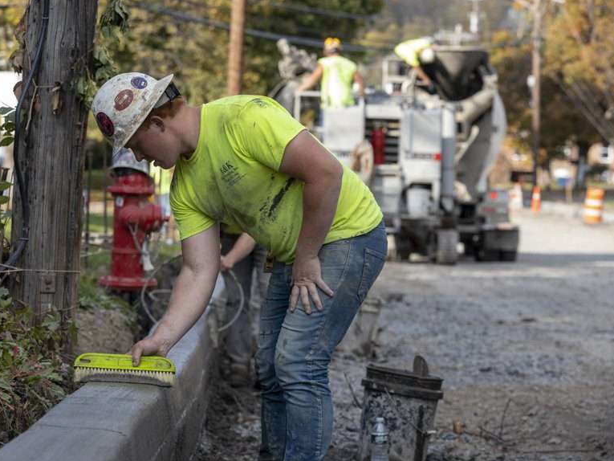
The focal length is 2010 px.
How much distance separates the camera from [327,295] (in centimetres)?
786

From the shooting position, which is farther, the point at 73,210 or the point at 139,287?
the point at 139,287

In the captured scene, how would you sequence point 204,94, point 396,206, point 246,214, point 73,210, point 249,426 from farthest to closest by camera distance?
point 204,94
point 396,206
point 249,426
point 73,210
point 246,214

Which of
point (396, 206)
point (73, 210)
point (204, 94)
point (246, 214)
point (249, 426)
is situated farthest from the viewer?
point (204, 94)

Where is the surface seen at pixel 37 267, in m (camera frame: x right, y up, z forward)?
(-1.24, -0.17, 9.22)

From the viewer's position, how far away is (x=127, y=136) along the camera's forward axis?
7.29m

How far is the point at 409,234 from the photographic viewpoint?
34.2 m

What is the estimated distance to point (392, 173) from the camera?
33663 millimetres

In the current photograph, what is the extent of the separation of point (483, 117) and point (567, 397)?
23.7 meters

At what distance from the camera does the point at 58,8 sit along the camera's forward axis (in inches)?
363

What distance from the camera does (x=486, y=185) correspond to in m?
37.3

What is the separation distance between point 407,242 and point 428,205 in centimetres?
119

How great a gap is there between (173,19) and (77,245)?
5463 cm

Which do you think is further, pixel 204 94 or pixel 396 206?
pixel 204 94

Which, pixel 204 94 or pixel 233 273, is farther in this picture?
pixel 204 94

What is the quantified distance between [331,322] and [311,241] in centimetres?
41

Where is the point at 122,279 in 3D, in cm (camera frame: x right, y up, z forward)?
(-121, -32, 1316)

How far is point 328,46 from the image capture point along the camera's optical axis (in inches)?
1184

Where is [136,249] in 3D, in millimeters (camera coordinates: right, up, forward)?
(-1106, -123, 13080)

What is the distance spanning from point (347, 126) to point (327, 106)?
1.49ft

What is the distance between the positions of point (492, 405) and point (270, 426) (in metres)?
4.67

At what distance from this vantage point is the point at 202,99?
63.2m

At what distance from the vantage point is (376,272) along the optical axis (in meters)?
8.12
